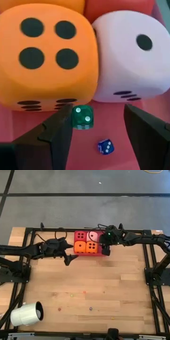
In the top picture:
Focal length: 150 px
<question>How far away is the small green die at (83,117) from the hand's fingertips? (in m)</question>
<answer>0.015 meters</answer>
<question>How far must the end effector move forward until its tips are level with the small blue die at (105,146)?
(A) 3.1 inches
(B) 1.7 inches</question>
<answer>(B)</answer>
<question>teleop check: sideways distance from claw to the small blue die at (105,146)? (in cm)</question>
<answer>Right by 1.1 centimeters</answer>
